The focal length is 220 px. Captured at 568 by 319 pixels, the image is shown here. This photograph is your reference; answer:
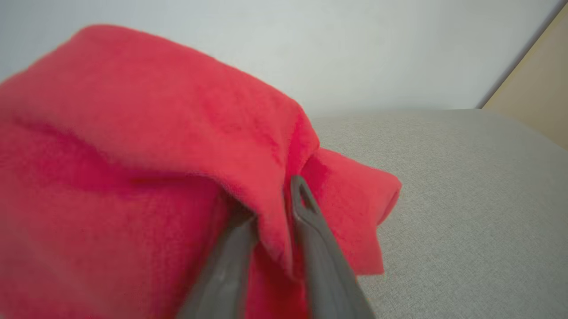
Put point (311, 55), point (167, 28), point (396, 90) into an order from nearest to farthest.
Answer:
1. point (167, 28)
2. point (311, 55)
3. point (396, 90)

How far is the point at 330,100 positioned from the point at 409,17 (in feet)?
0.645

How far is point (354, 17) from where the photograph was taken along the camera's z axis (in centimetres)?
35.2

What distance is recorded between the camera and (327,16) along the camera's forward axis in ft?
1.115

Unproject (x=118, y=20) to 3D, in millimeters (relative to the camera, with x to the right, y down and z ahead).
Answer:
(-213, -201, 263)

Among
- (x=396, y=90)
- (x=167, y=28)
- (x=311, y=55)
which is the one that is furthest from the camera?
(x=396, y=90)

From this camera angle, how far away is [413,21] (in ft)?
1.261

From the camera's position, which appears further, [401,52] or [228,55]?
[401,52]

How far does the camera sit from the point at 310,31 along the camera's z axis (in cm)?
35.1

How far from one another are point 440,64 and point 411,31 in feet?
0.461

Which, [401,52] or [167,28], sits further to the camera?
[401,52]

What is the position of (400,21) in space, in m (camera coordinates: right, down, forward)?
(0.207, -0.280, 0.378)

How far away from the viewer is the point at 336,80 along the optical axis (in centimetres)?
43.3

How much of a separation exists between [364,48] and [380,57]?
4.8 cm

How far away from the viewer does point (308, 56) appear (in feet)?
1.244

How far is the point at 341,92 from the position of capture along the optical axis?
0.457 meters

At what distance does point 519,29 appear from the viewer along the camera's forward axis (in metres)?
0.478

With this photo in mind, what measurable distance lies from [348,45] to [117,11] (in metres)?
0.351

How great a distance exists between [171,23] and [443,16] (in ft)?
1.551

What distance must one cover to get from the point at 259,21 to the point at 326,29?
114 millimetres

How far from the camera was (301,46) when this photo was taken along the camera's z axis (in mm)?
363

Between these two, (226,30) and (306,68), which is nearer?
(226,30)

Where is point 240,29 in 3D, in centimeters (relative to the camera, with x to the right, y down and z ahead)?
(-6.7, -22.0, 31.7)
